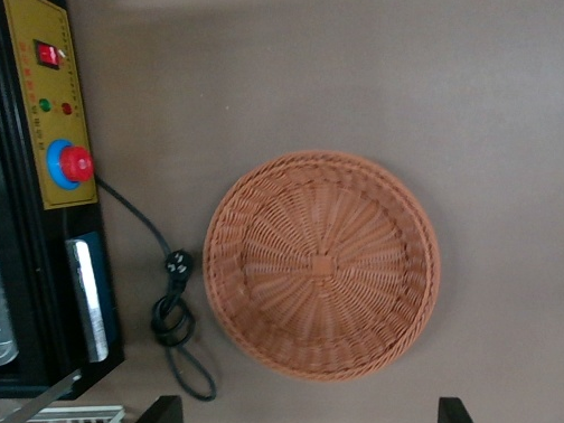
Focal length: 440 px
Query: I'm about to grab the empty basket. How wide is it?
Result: 0.293 m
